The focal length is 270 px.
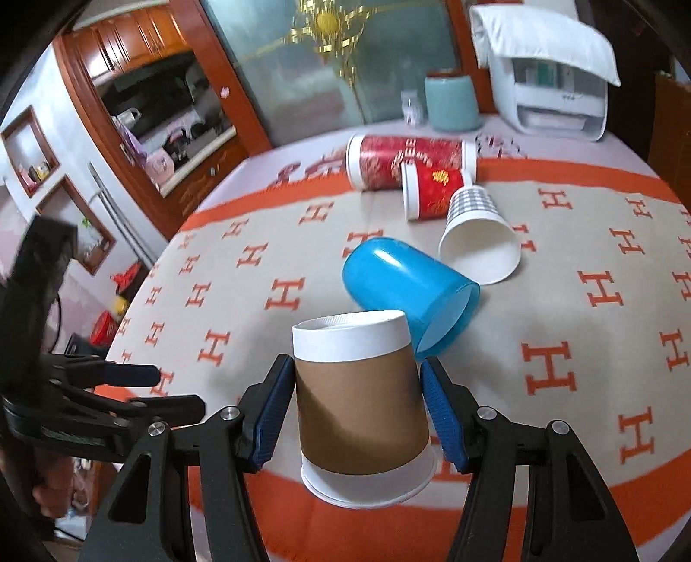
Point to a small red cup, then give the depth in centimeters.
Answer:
[432, 193], 26.6 centimeters

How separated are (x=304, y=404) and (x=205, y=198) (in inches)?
68.70

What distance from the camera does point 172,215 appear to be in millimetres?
1140

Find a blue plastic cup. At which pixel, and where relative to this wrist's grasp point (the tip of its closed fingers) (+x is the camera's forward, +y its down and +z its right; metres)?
(406, 290), offset (0.057, -0.041, 0.034)

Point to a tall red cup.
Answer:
(406, 162)

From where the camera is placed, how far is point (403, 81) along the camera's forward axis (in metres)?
0.537

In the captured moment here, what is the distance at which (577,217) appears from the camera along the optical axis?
244 millimetres

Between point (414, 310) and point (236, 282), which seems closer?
point (414, 310)

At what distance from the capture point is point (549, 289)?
0.208 meters

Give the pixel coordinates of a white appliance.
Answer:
(557,91)

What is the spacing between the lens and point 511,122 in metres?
0.414

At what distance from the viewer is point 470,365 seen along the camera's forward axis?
0.196 m

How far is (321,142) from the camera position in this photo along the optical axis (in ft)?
2.054

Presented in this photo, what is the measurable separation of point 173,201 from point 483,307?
160.7cm

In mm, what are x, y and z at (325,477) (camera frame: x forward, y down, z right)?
(98, 80, -14)

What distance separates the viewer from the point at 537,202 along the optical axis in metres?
0.278

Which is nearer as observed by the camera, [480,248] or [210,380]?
[480,248]

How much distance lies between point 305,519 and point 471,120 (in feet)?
2.231

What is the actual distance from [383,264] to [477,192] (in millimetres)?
129

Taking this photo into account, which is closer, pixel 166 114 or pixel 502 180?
pixel 502 180

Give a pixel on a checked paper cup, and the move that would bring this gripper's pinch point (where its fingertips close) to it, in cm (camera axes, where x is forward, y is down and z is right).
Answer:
[480, 234], offset (8.3, -9.2, 10.7)

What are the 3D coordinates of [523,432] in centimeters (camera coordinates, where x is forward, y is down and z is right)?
(6.6, 4.4, 5.4)
